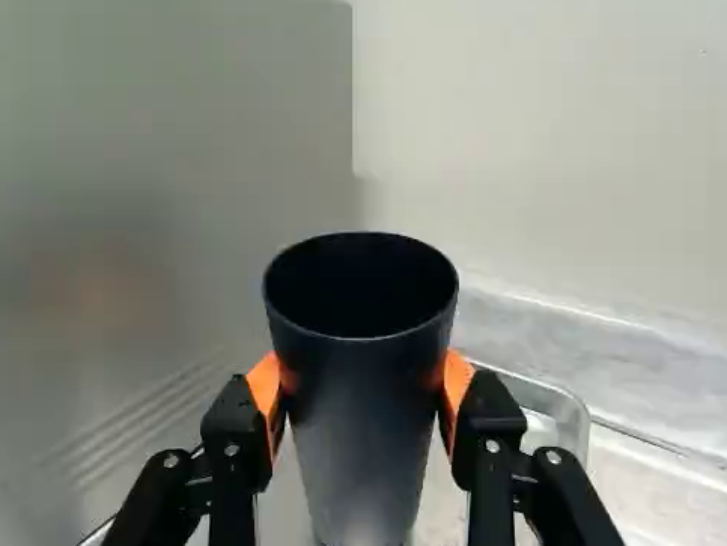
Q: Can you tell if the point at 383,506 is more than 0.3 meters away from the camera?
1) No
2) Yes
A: 1)
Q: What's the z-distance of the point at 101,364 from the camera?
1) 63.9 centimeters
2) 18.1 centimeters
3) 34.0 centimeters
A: 2)
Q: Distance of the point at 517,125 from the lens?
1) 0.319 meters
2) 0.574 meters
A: 1)
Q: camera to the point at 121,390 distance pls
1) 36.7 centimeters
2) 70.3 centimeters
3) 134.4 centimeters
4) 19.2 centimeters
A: 4)
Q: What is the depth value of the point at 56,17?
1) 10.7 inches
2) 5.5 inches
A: 2)
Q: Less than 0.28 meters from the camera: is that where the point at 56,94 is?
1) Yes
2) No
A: 1)
